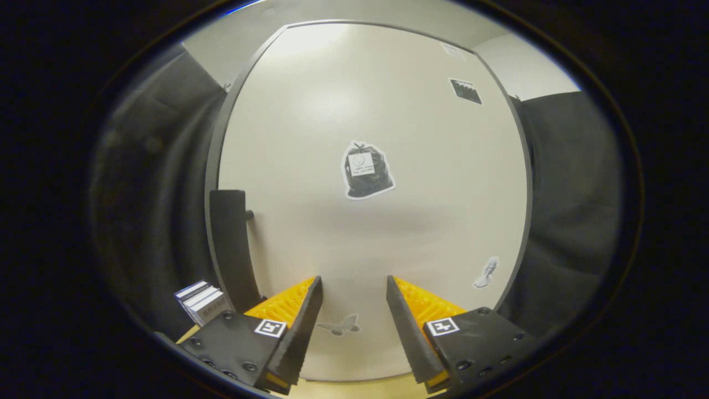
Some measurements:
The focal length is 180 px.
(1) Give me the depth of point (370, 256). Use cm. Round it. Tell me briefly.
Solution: The camera is separated from point (370, 256) by 15 cm.
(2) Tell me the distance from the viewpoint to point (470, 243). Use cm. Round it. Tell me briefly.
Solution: The estimated depth of point (470, 243) from the camera is 16 cm.
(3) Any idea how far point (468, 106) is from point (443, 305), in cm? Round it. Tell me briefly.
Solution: The distance of point (468, 106) from point (443, 305) is about 23 cm.
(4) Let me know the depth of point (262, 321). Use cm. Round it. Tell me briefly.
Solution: Point (262, 321) lies at roughly 6 cm from the camera.
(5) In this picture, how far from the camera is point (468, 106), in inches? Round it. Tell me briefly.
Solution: The camera is separated from point (468, 106) by 6 in.
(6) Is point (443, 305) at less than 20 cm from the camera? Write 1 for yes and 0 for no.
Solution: 1
